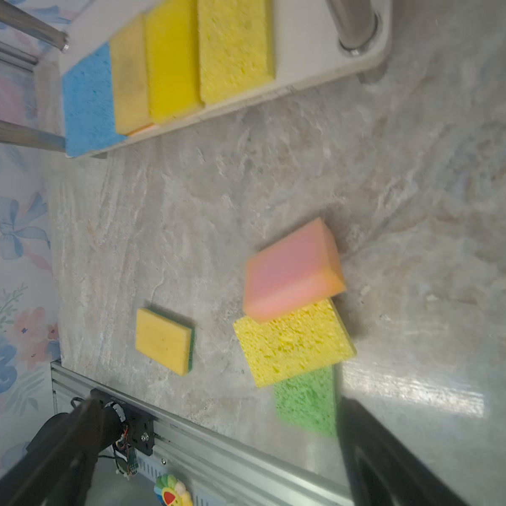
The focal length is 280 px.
[request] If you cut the photo vertically between the bright yellow sponge at (171,22) and the pink sponge at (295,276), would the pink sponge at (295,276) be on the right-hand piece?
[reply] Yes.
[request] To pan the camera from the bright yellow sponge at (171,22) toward the green sponge at (306,392), which way should it not turn, right or left?
[reply] Left.
[request] When listing objects in order starting from the image's right edge, does the pink sponge at (295,276) come after or before the gripper?
[reply] Before.
